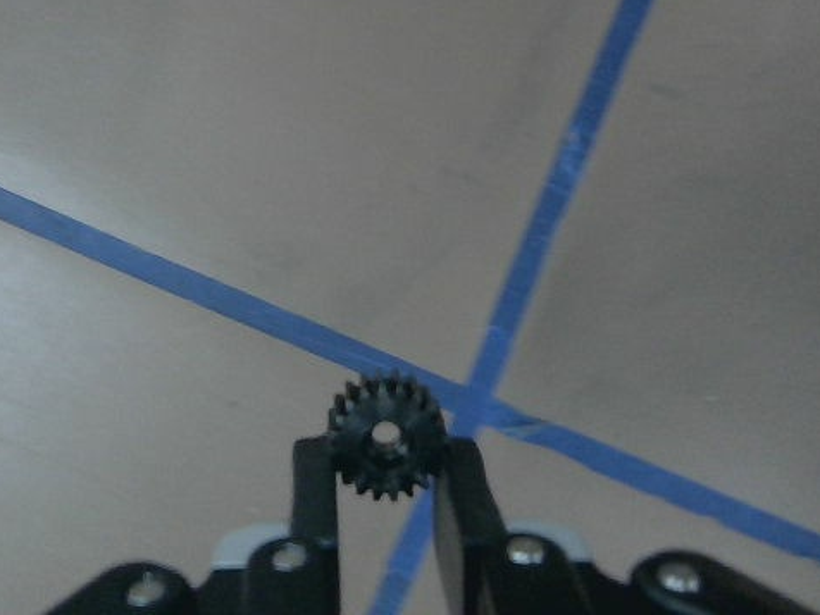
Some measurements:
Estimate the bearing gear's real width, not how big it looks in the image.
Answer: 2.1cm
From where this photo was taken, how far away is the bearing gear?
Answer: 15.1cm
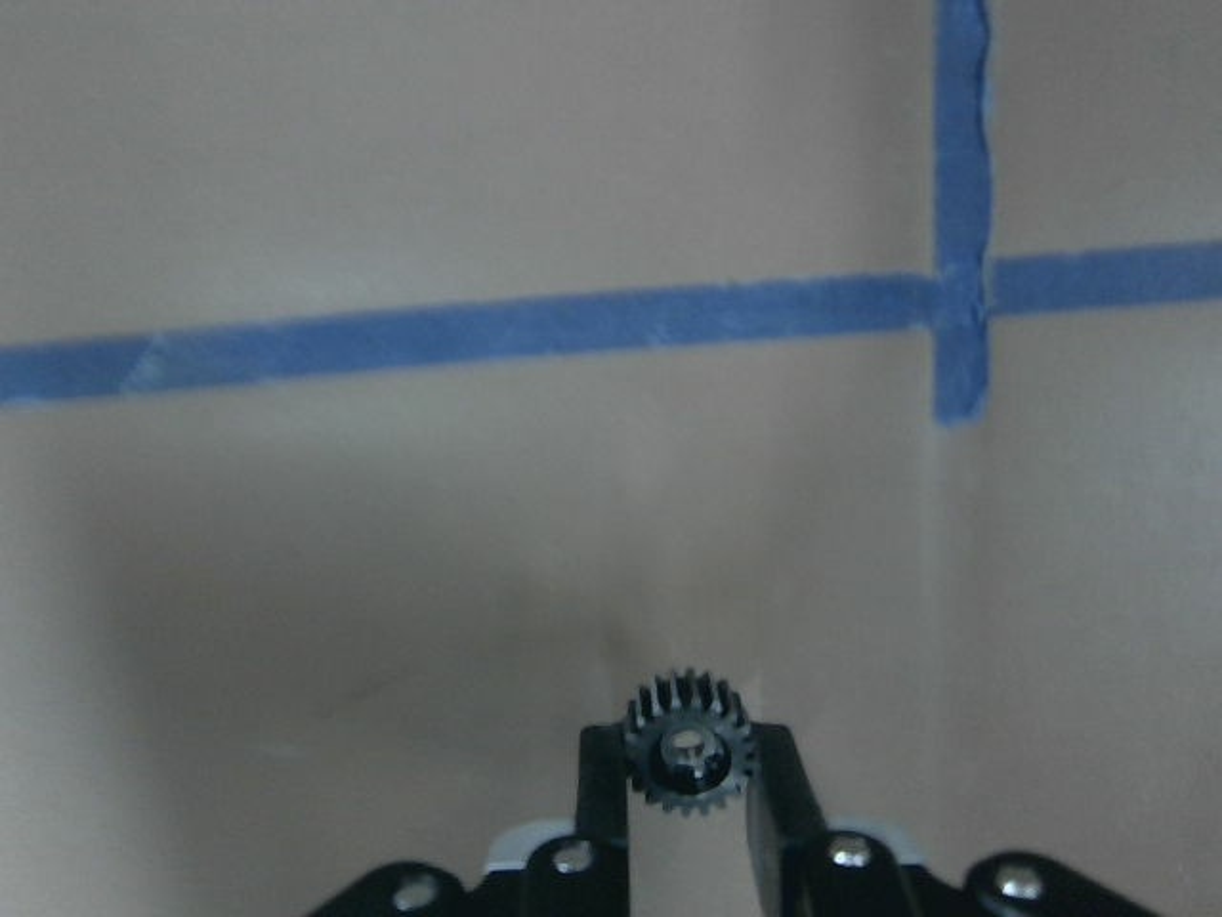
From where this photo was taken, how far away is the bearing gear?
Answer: 14.8cm
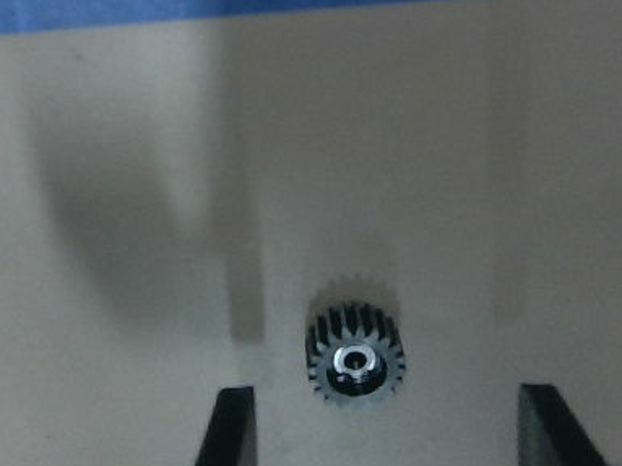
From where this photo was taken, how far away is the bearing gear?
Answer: 16.3cm
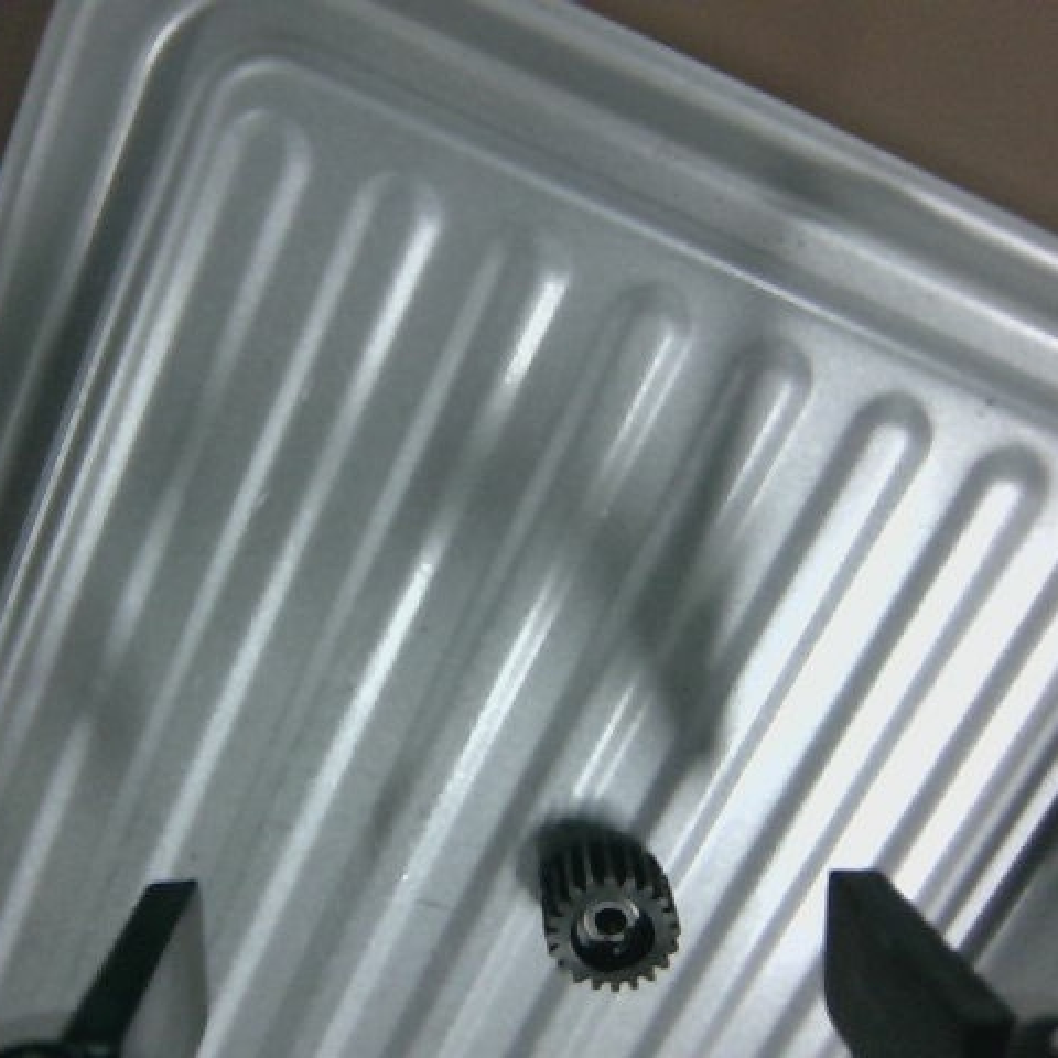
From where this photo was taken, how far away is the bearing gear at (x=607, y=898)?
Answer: 16.2cm
